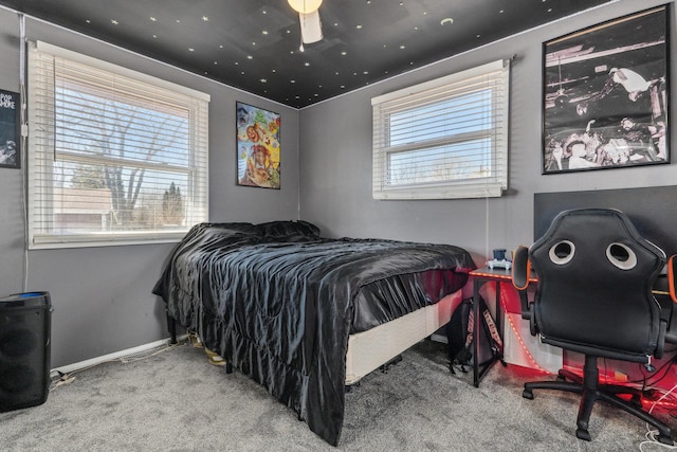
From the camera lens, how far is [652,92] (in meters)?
1.91

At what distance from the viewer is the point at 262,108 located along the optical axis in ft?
11.7

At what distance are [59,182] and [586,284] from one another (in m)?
3.36

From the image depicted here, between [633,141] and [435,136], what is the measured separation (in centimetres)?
134

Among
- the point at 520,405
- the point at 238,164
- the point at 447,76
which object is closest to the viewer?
the point at 520,405

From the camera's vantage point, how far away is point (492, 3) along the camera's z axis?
2039 millimetres

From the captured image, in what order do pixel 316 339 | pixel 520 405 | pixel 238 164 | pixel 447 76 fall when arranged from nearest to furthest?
pixel 316 339, pixel 520 405, pixel 447 76, pixel 238 164

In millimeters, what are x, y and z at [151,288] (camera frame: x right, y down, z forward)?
(-1607, 537, 2721)

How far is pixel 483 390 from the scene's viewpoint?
198 centimetres

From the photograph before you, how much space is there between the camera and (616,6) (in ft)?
6.67

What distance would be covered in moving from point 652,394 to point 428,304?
140 cm

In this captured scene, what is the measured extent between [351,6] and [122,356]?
3.10 meters

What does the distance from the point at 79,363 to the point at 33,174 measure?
1392 mm

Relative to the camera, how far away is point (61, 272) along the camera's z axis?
2.28 m

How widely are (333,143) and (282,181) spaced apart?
77 cm

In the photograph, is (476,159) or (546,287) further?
(476,159)

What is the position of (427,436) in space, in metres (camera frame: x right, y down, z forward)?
(0.44, 1.03, 1.54)

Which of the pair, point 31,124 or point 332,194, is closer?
point 31,124

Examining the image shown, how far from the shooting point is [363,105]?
337 centimetres

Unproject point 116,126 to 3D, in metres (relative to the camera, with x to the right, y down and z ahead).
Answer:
(-1.78, -0.80, 2.54)

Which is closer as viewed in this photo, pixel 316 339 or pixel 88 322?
pixel 316 339

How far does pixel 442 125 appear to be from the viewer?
9.21 ft

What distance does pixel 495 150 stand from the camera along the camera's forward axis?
2.51 metres
